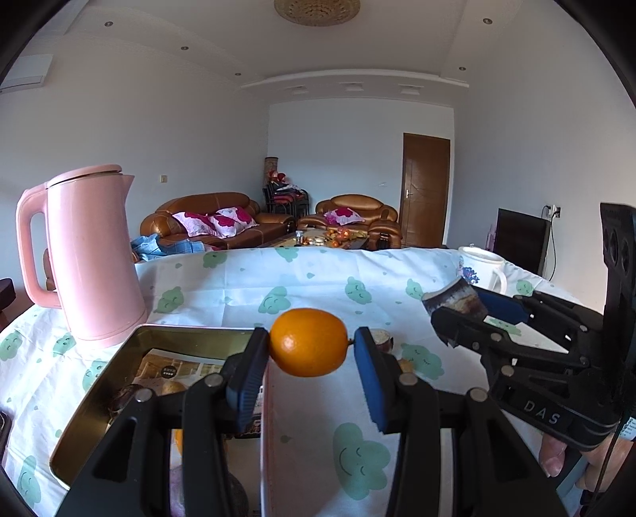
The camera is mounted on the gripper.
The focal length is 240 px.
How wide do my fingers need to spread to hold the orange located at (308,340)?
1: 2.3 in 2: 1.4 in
2: 1.4 in
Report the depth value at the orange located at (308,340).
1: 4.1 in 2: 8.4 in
1: 4.1 in
